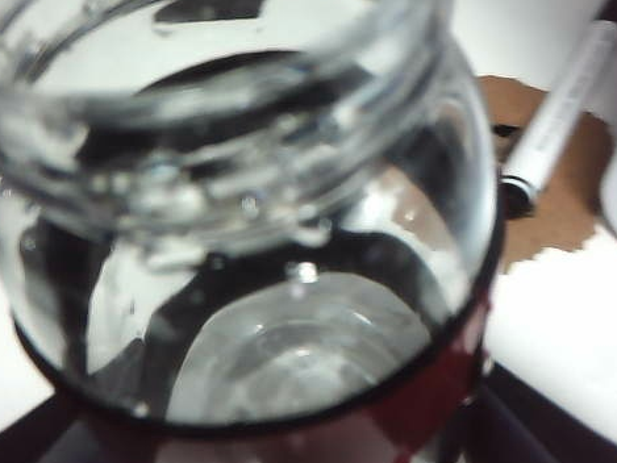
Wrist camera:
The distance from the camera to the point at x=575, y=301 is 21.9 centimetres.
The point at x=563, y=324 is at a depth of 21.5 centimetres.
Of the point at x=509, y=19 and the point at x=605, y=286, the one in front from the camera's view is the point at x=605, y=286.
Between the point at x=538, y=321 and the point at x=512, y=309, the distance is 0.9 centimetres.
The segment joining the point at x=605, y=286 and the point at x=509, y=19 has a length of 16.0 centimetres.
Measured from the camera, the point at x=538, y=321 is 21.6 centimetres away.
Relative to the camera, the point at x=611, y=363 sits at a depth of 20.6 centimetres.
In camera coordinates, the point at x=512, y=309 has a depth of 21.9 centimetres.
